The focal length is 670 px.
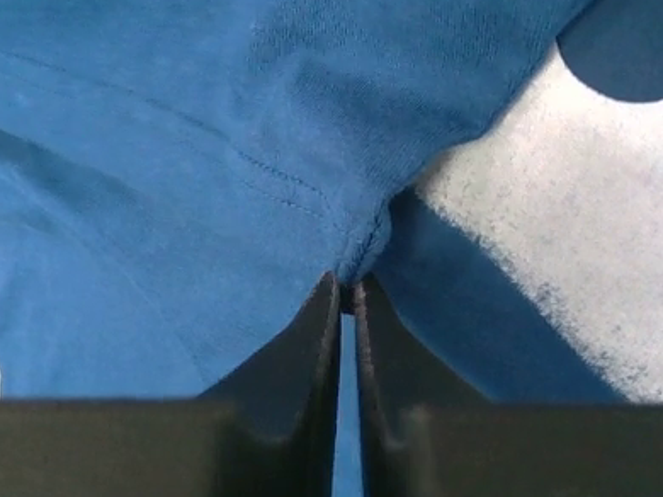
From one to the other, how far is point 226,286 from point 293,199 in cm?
4.4

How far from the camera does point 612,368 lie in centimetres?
12.9

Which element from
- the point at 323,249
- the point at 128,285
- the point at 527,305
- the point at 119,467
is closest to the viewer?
the point at 119,467

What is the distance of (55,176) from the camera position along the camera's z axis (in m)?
0.216

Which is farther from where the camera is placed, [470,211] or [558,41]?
[470,211]

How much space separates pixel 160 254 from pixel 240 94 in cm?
6.7

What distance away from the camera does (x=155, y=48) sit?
16.9 cm

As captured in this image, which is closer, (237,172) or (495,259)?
(495,259)

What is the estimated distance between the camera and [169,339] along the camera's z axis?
0.218 metres

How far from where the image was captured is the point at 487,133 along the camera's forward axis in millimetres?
128

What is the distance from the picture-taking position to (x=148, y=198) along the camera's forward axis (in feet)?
0.641

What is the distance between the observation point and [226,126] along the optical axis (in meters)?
0.164

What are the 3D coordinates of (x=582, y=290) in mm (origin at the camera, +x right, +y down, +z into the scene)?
(48, 8, 127)

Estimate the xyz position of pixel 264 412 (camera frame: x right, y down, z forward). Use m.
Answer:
(-0.007, 0.018, 0.075)

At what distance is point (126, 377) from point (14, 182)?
0.255 feet

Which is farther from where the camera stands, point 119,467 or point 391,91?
point 391,91

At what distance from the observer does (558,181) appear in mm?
123

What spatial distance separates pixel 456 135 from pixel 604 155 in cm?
2.8

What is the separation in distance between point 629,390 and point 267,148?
92 millimetres

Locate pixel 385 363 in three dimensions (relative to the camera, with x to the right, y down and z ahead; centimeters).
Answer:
(0.8, 1.6, 9.5)

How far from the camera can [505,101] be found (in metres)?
0.122

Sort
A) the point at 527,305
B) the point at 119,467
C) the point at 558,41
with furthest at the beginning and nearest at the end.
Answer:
the point at 527,305 > the point at 558,41 > the point at 119,467

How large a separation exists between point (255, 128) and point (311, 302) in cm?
5.1
